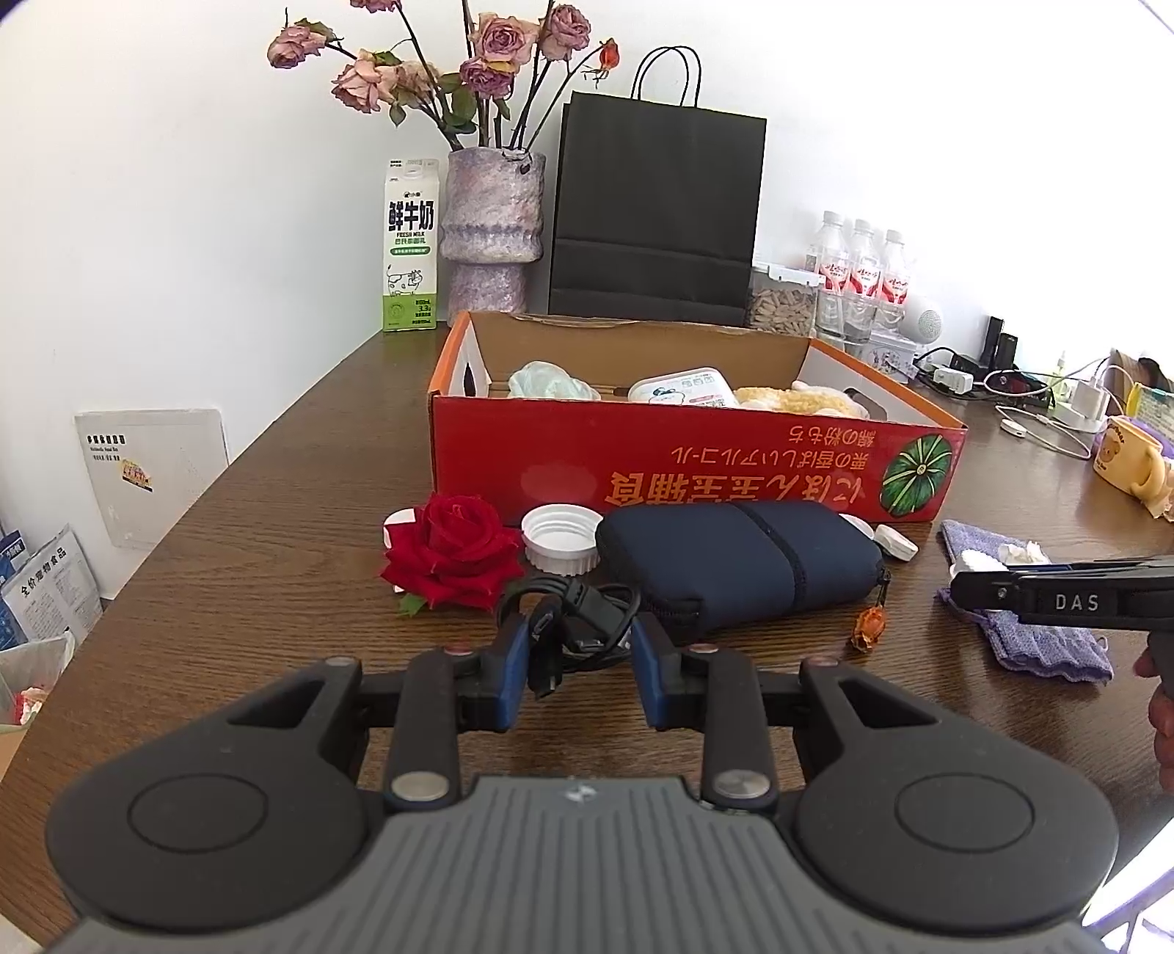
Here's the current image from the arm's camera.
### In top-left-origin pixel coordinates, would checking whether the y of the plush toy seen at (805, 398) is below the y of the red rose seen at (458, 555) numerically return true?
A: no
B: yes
B

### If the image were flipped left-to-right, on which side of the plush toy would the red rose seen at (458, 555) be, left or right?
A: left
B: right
B

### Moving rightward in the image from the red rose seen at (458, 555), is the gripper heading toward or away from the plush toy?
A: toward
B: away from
A

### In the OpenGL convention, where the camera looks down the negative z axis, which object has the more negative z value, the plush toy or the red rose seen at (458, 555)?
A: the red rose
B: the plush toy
B

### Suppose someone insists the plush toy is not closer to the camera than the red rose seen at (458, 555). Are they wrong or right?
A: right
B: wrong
A

